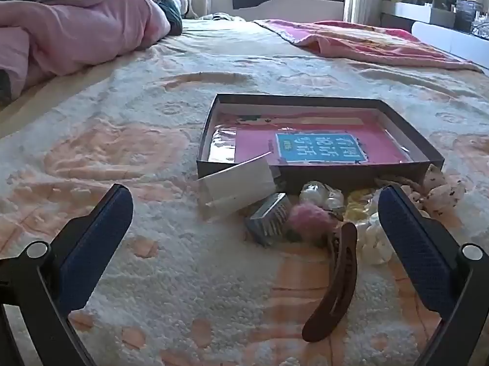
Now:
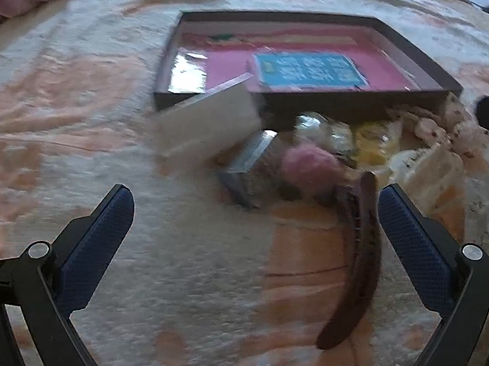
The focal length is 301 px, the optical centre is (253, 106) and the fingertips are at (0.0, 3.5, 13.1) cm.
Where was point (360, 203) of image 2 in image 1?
[340, 242]
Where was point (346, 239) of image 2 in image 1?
[331, 269]
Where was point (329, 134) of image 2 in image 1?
[326, 198]
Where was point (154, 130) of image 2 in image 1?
[196, 188]
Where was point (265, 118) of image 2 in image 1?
[279, 185]
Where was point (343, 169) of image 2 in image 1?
[333, 221]
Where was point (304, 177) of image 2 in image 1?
[303, 225]
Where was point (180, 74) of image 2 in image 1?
[216, 147]
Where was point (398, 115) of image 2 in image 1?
[383, 184]
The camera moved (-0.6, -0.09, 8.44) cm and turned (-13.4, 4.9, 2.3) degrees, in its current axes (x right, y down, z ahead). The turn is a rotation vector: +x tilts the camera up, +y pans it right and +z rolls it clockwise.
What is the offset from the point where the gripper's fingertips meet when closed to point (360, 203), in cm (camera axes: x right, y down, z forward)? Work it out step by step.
Same point in image 1: (340, 242)
Lens distortion: too large to triangulate
Depth ≈ 15.1 cm
Right of the camera ≈ 5.9 cm
Down from the camera ≈ 5.3 cm
Offset = (right, down, depth) - fingertips = (5.9, 5.3, 15.1) - (0.0, 3.5, 13.1) = (5.9, 1.8, 2.0) cm
Between the fingers? no
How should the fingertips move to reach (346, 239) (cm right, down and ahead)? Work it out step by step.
Same point in image 1: (331, 269)
Lens distortion: too large to triangulate
Depth ≈ 15.5 cm
Right of the camera ≈ 5.4 cm
Down from the camera ≈ 7.6 cm
Offset = (right, down, depth) - fingertips = (5.4, 7.6, 15.5) - (0.0, 3.5, 13.1) = (5.4, 4.1, 2.4) cm
Between the fingers? no
